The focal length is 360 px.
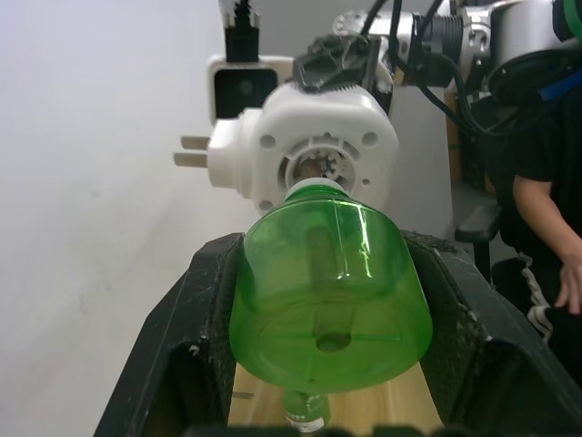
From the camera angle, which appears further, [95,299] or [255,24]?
[95,299]

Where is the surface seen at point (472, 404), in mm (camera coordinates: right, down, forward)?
(33, 35, 64)

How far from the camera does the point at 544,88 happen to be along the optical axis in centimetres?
26.5

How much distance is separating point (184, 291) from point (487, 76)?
0.297 meters

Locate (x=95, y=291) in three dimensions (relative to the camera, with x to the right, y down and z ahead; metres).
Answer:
(-0.198, 0.080, 0.368)

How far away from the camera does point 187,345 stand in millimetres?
60

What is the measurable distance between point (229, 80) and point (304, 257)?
0.179m

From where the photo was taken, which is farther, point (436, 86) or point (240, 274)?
point (436, 86)

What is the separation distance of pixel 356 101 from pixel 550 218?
952 mm

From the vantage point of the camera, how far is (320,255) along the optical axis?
7.3 centimetres

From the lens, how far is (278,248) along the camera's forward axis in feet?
0.259

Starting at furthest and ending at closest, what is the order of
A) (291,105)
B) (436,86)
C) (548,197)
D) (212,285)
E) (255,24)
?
(548,197) → (436,86) → (255,24) → (291,105) → (212,285)

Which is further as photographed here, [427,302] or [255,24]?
[255,24]

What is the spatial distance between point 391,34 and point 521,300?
887 mm

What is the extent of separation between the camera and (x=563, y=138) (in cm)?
85.2

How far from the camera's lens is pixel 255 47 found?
211 mm

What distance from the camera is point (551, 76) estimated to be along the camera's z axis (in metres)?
0.257

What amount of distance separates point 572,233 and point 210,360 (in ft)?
3.400

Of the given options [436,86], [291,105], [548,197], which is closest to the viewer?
[291,105]

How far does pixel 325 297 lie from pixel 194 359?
0.026 metres

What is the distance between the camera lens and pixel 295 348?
0.078 metres

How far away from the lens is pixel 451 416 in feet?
0.223

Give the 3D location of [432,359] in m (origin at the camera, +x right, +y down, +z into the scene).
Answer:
(0.030, 0.030, 0.074)
